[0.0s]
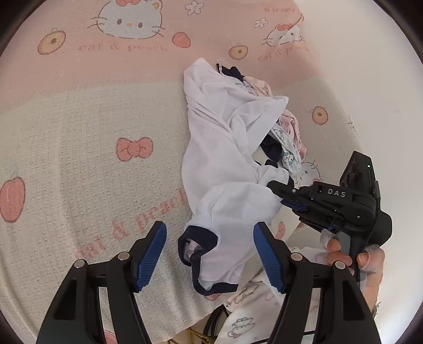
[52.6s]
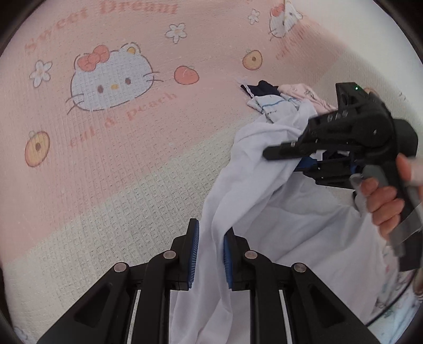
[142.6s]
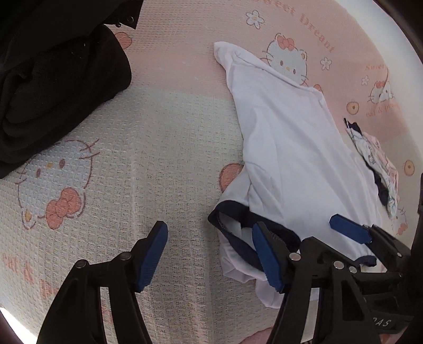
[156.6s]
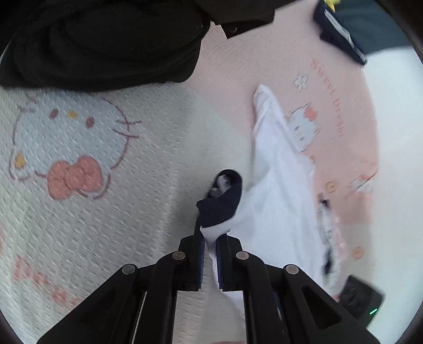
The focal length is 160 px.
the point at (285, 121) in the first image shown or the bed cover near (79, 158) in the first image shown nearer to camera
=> the bed cover near (79, 158) in the first image shown
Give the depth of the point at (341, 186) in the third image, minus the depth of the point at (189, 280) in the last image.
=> 15.1 cm
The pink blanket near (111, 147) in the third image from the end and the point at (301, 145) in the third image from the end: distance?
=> about 25.0 cm
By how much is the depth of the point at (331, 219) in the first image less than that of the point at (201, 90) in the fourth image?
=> 11.0 cm
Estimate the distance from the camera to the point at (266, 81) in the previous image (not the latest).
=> about 30.2 cm
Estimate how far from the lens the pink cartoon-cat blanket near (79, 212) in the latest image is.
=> about 8.9 cm
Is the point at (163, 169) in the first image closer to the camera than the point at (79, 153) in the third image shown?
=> no
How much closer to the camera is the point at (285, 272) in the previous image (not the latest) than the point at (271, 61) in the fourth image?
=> 26.1 cm
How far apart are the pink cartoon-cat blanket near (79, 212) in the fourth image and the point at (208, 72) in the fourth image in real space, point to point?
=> about 33.4 cm
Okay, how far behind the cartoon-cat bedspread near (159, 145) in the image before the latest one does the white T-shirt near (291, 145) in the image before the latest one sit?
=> about 4.9 cm
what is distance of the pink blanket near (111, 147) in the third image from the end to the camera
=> about 21.5 cm
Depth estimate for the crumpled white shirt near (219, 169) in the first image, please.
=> about 22.1 cm
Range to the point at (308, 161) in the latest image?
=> about 50.8 cm
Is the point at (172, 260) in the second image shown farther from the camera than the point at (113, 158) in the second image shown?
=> no
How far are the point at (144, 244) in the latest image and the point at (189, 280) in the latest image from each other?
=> about 6.8 cm
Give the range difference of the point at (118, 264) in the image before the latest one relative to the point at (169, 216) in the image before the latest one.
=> about -7.8 cm
